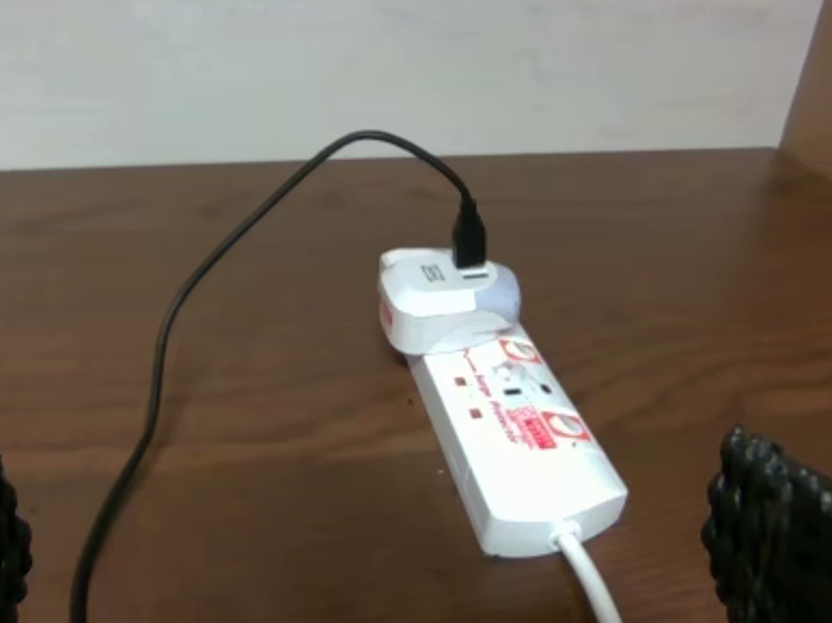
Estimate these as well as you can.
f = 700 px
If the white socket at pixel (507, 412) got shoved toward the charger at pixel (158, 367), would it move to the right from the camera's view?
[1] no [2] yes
[1] no
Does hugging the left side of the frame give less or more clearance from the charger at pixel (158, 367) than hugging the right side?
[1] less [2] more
[1] less
